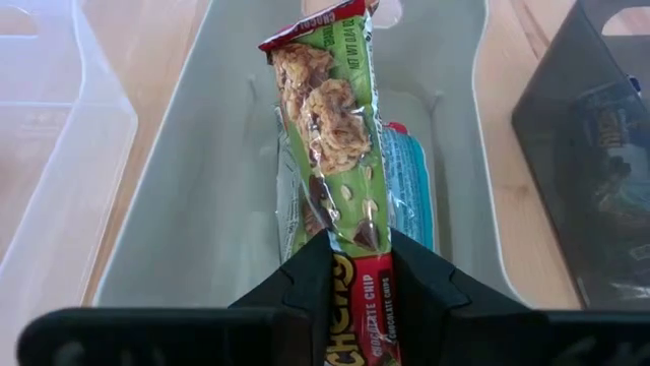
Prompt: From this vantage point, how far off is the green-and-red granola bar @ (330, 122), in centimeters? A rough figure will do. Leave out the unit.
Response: 9

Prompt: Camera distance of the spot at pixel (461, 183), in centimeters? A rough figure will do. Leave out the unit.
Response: 17

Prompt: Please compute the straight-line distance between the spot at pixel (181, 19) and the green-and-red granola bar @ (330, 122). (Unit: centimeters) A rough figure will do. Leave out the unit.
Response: 26

